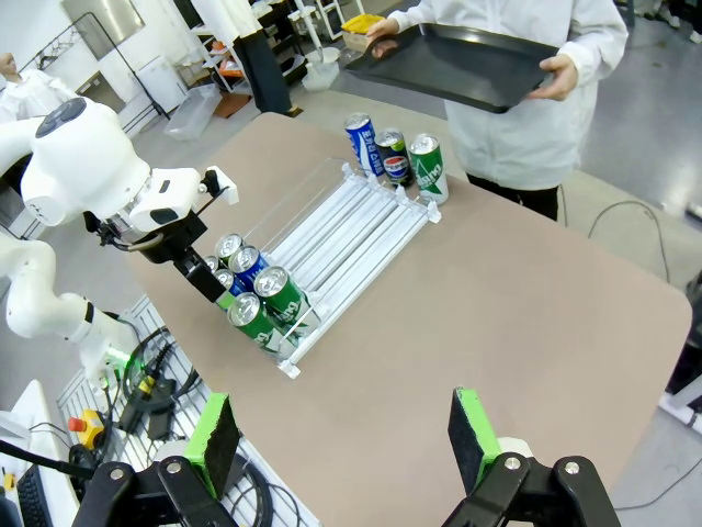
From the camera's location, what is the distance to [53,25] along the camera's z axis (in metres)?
2.608

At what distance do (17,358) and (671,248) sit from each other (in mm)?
4581

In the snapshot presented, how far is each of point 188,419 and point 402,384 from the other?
0.529m

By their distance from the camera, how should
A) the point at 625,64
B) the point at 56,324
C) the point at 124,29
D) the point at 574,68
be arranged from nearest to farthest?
the point at 574,68 < the point at 56,324 < the point at 625,64 < the point at 124,29

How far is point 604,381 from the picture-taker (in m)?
0.456

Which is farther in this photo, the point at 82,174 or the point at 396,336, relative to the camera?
the point at 396,336

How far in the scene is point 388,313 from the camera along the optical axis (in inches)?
24.56

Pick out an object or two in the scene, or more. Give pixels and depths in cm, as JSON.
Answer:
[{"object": "black tray", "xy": [461, 65], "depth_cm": 61.3}]

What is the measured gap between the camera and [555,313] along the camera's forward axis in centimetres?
53.4

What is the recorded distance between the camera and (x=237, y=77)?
3.254m

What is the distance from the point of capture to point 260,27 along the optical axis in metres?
2.136

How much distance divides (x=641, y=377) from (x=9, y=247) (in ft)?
3.751

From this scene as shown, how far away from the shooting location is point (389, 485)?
0.478 m

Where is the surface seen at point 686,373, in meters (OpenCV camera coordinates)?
(1.171, 0.360, 1.003)

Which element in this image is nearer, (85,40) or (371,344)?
(371,344)

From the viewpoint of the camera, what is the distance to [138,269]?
906 mm

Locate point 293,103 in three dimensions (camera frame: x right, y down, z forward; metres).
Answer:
(-0.452, -1.293, 2.880)

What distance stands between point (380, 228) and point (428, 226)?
0.288 ft
